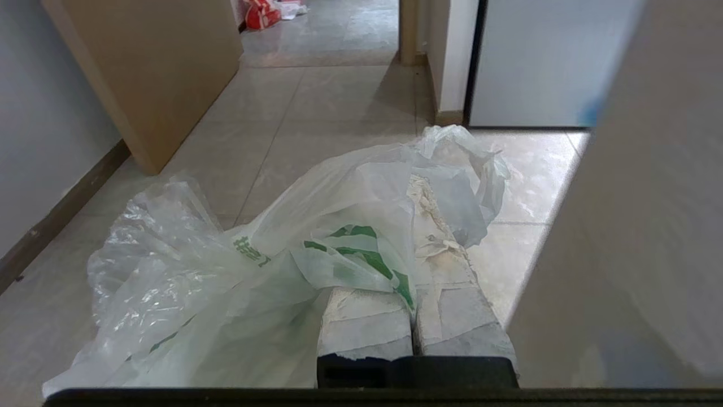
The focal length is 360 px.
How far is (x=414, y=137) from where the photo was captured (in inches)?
60.32

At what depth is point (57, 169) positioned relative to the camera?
4.012 feet

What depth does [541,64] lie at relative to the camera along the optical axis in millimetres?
1334

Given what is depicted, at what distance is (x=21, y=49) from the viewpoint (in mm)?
1095

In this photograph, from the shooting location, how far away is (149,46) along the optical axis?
1.349 meters

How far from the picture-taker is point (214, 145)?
1558 millimetres

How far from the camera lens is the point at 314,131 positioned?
5.258ft

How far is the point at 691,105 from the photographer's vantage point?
0.541 ft

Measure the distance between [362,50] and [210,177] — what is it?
1358 mm

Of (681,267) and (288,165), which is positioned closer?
(681,267)

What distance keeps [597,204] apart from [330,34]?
261.0 cm

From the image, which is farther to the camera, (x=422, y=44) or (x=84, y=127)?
(x=422, y=44)

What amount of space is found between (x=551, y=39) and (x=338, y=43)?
147.1 centimetres

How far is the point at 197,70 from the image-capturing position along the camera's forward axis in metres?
1.682

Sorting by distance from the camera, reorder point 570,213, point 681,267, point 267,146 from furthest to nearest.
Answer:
point 267,146 → point 570,213 → point 681,267

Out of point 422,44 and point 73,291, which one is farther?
point 422,44

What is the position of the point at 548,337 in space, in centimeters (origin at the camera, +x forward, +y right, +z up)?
(32.1, 16.5, -11.7)

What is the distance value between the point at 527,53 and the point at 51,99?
1643 mm

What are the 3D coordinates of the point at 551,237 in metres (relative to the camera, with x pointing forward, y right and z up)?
(0.320, 0.166, -0.028)

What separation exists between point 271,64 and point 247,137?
80.1cm

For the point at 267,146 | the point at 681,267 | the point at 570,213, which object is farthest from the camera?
the point at 267,146

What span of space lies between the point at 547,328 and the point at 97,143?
5.335 ft

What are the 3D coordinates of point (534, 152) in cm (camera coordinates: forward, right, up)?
(141.4, 67.0, 20.8)
